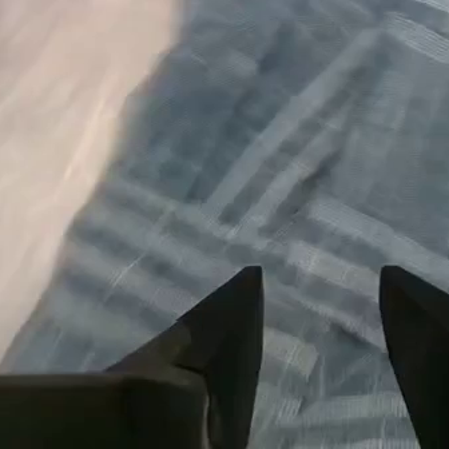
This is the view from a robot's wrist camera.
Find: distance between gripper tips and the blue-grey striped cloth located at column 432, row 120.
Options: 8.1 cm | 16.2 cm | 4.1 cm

8.1 cm

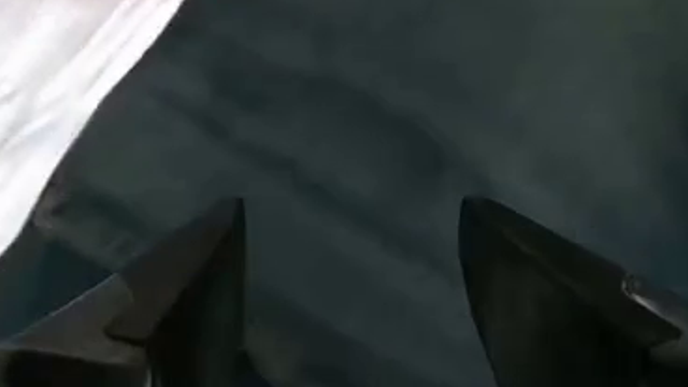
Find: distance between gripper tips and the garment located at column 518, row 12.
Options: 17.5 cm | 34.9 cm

17.5 cm

